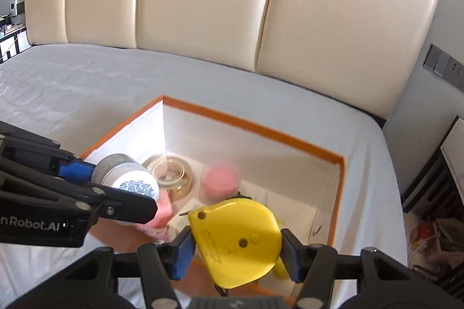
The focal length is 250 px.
From the lens, the yellow tape measure is about 124 millimetres away.
The yellow tape measure measures 42 millimetres across.
